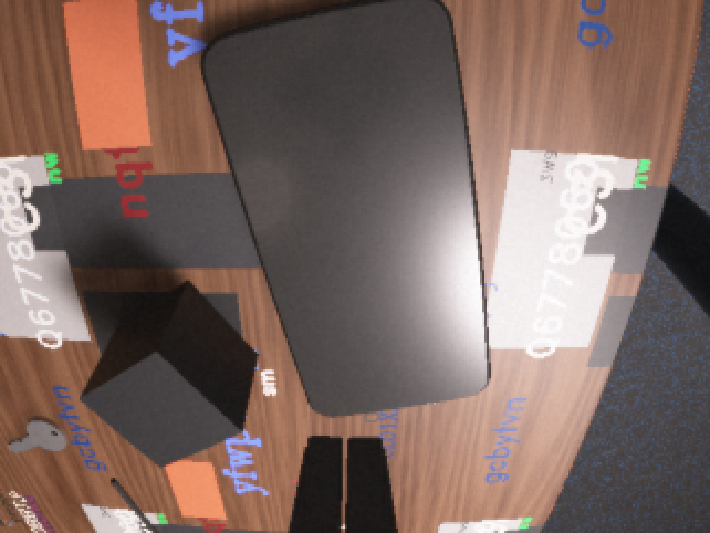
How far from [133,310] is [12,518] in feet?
0.758

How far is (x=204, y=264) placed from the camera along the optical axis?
200 mm

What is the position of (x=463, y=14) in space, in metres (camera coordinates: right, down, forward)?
(0.033, -0.077, 0.155)

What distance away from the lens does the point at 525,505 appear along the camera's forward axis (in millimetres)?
281

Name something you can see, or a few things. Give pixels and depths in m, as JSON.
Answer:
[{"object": "key", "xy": [40, 436], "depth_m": 0.248}, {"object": "cube", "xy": [173, 379], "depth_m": 0.172}, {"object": "phone", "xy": [359, 197], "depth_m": 0.178}]

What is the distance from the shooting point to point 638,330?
1.297 m

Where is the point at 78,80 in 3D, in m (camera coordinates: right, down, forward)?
(-0.093, -0.063, 0.163)

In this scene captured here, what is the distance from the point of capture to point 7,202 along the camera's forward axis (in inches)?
7.26

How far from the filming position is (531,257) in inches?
7.85

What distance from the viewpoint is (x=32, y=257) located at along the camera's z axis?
0.646 ft

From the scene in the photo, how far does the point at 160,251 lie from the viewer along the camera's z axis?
19.7cm

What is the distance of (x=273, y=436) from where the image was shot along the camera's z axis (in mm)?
247

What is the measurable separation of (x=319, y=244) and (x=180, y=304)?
0.055 metres
